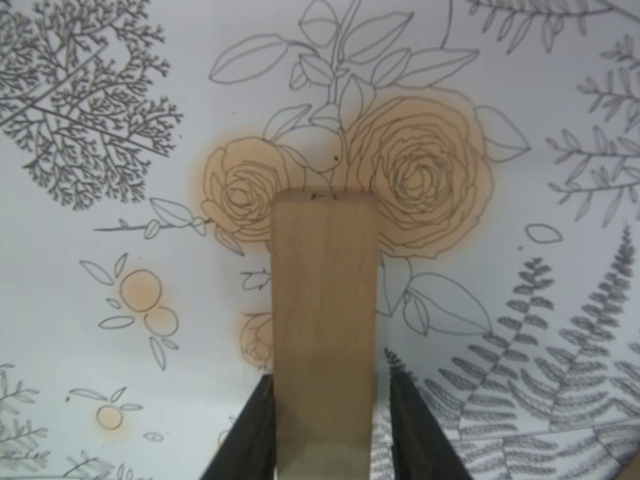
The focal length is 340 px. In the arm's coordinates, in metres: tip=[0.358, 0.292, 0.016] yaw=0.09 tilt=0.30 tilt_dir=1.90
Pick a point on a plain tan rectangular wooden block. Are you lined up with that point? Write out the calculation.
Plain tan rectangular wooden block: pixel (323, 226)
Going straight down, the gripper lands at: (332, 391)
Error right in the picture ≈ -0.001 m
Error up in the picture ≈ 0.047 m
Picture right, in the arm's axes = (cos(yaw), sin(yaw)) = (cos(0.09), sin(0.09)) = (0.996, 0.090)
Picture up, in the arm's axes = (-sin(yaw), cos(yaw)) = (-0.090, 0.996)
Move = error right × picture right + error up × picture up = -0.001 × (0.996, 0.090) + 0.047 × (-0.090, 0.996) = (-0.005, 0.047) m
Goal = tip + move = (0.358, 0.292) + (-0.005, 0.047) = (0.353, 0.339) m
Distance to move = √((-0.005)² + 0.047²) = 0.047 m
Lined up (within 0.02 m)? 0.047 ≥ 0.02, so no
